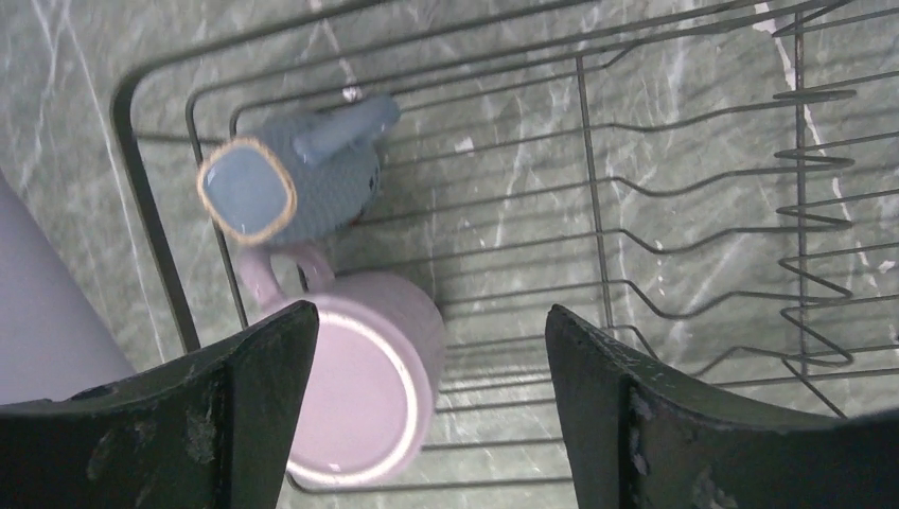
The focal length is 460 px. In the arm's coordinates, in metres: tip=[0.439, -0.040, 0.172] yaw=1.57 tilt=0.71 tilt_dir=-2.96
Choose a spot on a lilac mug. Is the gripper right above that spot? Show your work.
Lilac mug: at (366, 413)
Where the gripper would land: (478, 239)
Error right in the image: about -0.041 m
Error up in the image: about -0.070 m
Image right, in the arm's axes = (cos(yaw), sin(yaw)) = (cos(1.57), sin(1.57)) = (0.001, 1.000)
Image up, in the arm's axes = (-sin(yaw), cos(yaw)) = (-1.000, 0.001)
Move = error right * image right + error up * image up = -0.041 * (0.001, 1.000) + (-0.070) * (-1.000, 0.001) = (0.070, -0.041) m
New position = tip + move = (0.439, -0.040) + (0.070, -0.041) = (0.509, -0.081) m
Distance to move = sqrt(0.070^2 + (-0.041)^2) = 0.081 m
Lined up (within 0.02 m)? 0.081 >= 0.02, so no
